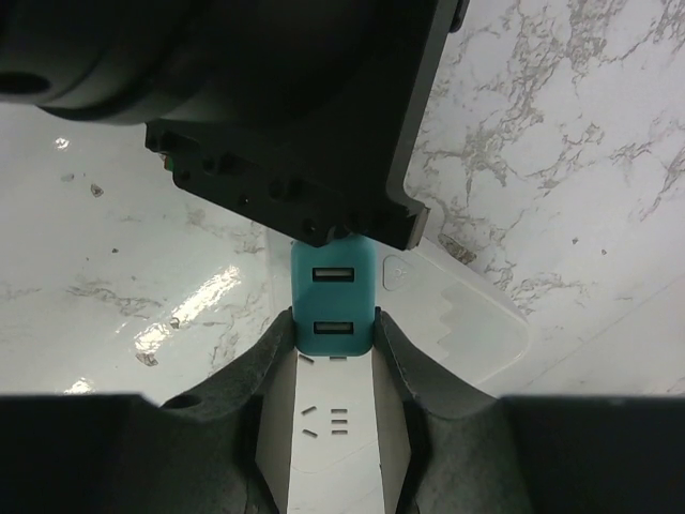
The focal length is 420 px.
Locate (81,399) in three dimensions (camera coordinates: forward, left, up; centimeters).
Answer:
(3.4, 2.1, -1.2)

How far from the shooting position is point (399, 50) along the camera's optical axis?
72mm

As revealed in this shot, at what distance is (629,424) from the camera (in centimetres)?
3.3

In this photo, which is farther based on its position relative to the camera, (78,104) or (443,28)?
(443,28)

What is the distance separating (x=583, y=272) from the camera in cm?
24.2

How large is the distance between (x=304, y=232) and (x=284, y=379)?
0.110ft

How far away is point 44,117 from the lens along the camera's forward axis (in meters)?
0.163

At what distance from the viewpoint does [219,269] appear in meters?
0.200

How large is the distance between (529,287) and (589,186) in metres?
0.063

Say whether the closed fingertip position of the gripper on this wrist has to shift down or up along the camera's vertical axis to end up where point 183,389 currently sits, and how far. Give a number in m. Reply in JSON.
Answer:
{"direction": "down", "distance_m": 0.048}

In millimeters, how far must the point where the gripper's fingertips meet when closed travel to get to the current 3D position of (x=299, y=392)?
104

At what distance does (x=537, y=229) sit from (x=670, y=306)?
122 mm

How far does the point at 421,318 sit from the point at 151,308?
130 mm

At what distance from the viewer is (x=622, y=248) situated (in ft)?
0.793

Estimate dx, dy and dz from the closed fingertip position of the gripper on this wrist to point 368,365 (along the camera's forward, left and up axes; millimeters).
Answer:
(88, -18, -40)

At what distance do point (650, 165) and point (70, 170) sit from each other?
0.285 meters

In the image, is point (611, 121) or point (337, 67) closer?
point (337, 67)

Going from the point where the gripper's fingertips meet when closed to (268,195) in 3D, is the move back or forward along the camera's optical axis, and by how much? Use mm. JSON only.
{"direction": "back", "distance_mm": 51}

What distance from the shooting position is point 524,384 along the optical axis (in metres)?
0.266

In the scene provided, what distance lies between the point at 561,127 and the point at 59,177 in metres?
0.231

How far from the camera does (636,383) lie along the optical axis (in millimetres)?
287

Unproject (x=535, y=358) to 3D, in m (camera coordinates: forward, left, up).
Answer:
(0.260, -0.122, -0.063)

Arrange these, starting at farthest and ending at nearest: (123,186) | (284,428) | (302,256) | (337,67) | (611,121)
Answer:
(611,121) > (123,186) > (302,256) > (284,428) > (337,67)

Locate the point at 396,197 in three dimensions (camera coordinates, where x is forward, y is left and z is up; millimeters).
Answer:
(82, -11, 12)

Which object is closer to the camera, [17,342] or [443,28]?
[443,28]

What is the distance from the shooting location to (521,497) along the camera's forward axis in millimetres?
32

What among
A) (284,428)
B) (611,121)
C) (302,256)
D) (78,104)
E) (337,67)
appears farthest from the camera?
(611,121)
